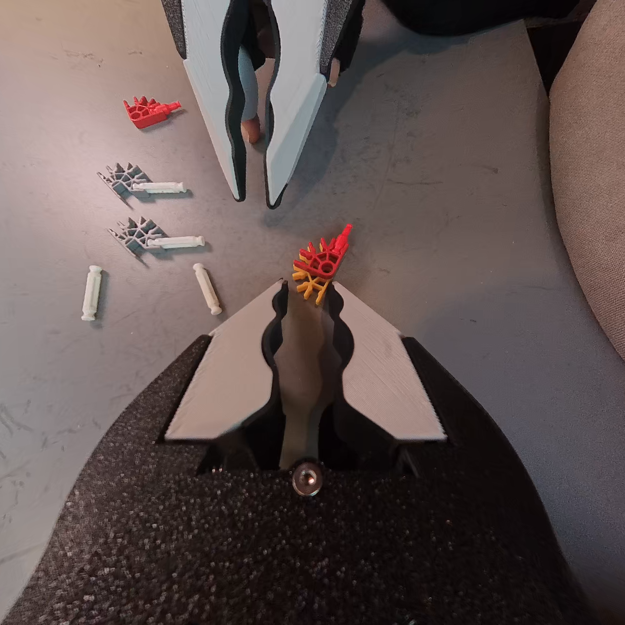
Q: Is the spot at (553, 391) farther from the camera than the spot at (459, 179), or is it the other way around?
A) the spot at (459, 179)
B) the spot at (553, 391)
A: A
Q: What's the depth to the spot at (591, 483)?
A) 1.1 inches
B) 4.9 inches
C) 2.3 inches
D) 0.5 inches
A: B
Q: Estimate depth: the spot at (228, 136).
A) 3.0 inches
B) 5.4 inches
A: B
